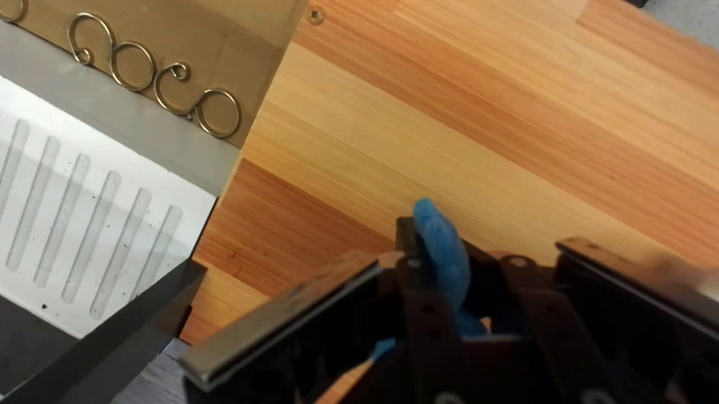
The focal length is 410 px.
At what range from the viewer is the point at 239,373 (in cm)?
8.3

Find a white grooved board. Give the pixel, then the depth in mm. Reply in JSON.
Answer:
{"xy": [81, 213], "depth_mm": 254}

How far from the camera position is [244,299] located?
0.237 metres

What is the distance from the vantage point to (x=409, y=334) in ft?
0.289

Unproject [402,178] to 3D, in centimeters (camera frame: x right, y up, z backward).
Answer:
(2.1, 1.3, -20.8)

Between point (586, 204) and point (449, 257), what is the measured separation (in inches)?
4.08

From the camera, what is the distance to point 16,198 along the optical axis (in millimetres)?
258

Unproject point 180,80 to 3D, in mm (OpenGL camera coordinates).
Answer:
(-139, 95, -319)

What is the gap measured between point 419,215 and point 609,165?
98 mm

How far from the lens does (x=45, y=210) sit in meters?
0.257

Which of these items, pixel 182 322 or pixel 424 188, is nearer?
pixel 424 188

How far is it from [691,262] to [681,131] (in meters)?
0.064

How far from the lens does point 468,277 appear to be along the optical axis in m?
0.122

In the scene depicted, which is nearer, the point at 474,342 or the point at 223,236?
the point at 474,342

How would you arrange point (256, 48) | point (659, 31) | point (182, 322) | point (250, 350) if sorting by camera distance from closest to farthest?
point (250, 350) → point (659, 31) → point (182, 322) → point (256, 48)

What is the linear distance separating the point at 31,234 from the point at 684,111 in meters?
0.366

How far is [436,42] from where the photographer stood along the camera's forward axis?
0.190 meters

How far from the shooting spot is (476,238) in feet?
0.689
